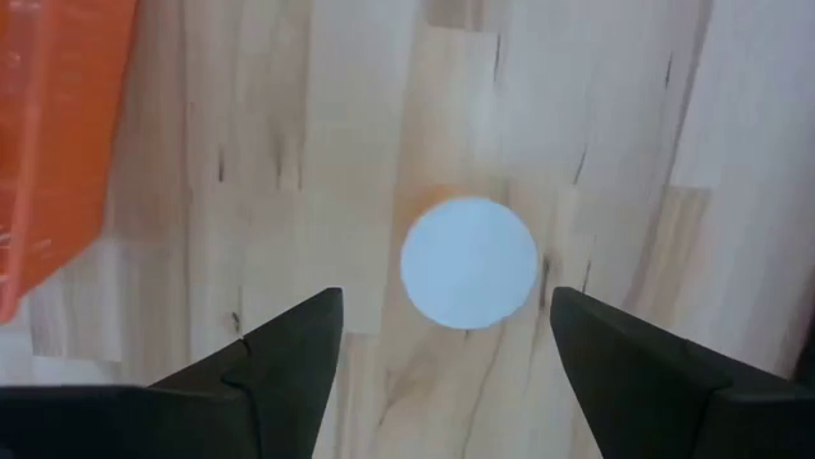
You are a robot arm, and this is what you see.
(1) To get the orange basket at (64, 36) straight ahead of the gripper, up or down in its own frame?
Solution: up
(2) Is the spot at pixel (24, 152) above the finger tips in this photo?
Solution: yes
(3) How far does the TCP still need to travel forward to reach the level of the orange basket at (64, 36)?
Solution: 48mm
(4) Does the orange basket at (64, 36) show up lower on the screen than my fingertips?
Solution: no
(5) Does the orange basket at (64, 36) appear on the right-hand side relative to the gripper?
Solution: no
